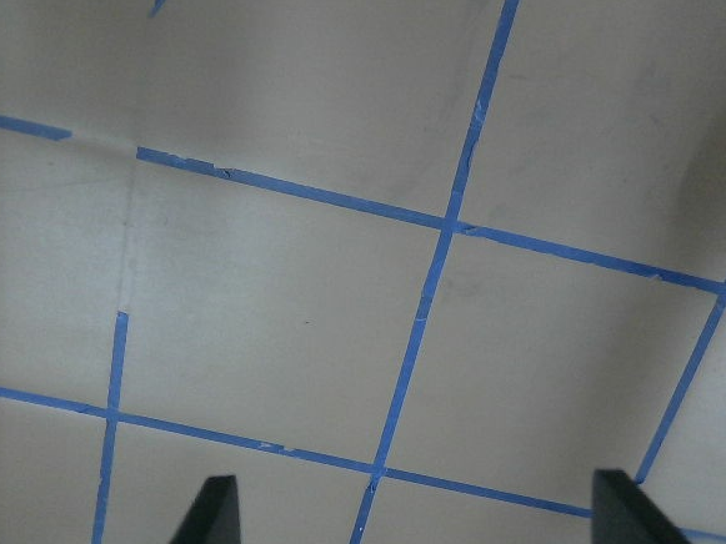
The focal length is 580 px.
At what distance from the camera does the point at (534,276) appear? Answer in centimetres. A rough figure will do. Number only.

47

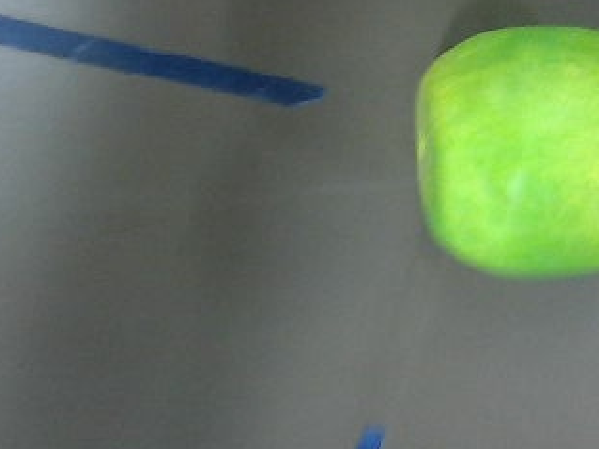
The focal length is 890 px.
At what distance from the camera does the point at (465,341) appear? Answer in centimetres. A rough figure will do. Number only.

37

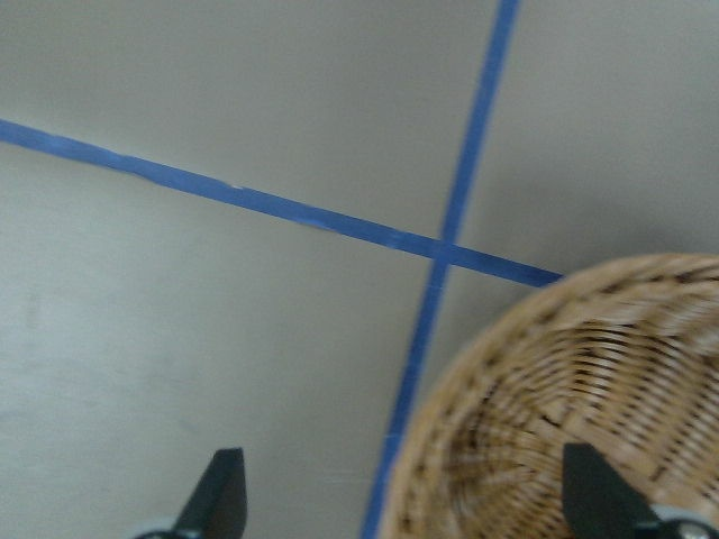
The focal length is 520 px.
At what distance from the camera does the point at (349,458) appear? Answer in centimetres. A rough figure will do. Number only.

28

